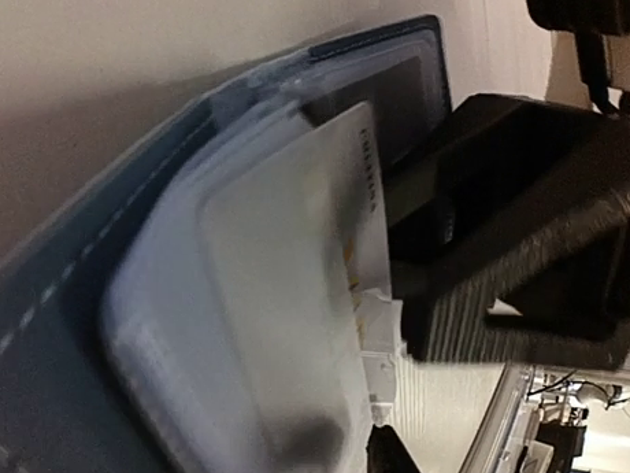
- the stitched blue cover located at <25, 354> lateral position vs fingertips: 39 mm left
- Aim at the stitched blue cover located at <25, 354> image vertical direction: up
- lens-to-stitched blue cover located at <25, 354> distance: 54 mm
